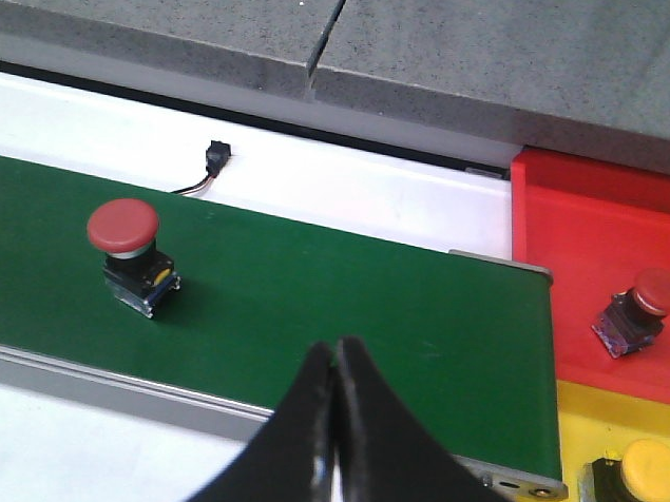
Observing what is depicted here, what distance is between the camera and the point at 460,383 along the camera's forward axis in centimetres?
33.2

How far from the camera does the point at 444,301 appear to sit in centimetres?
36.7

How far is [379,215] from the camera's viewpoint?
1.650 feet

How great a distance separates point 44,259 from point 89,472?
14.4 cm

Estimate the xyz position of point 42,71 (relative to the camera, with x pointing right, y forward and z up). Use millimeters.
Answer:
(-328, 581, 202)

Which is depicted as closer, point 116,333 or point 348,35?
point 116,333

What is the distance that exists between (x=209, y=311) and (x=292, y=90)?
26.2 centimetres

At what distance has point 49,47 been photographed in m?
0.548

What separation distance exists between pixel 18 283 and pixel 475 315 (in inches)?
12.07

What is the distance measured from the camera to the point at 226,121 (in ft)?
1.865

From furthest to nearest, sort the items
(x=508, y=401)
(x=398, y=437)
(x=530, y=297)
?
(x=530, y=297)
(x=508, y=401)
(x=398, y=437)

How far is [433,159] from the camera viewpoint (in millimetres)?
567

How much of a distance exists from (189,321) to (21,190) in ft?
0.578

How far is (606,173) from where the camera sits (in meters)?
0.512

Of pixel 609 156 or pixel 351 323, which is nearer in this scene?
pixel 351 323

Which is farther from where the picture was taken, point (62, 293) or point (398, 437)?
point (62, 293)

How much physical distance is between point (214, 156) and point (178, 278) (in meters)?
0.202

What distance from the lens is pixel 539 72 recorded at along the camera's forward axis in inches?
20.03

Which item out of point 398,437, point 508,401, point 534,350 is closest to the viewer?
point 398,437

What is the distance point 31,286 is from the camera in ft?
1.126

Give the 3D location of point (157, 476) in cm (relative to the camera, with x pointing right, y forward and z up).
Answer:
(-11.7, 34.8, -14.8)

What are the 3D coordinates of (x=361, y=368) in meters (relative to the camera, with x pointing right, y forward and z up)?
(0.005, 0.097, -0.022)

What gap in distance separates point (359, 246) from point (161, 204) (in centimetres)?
15.3
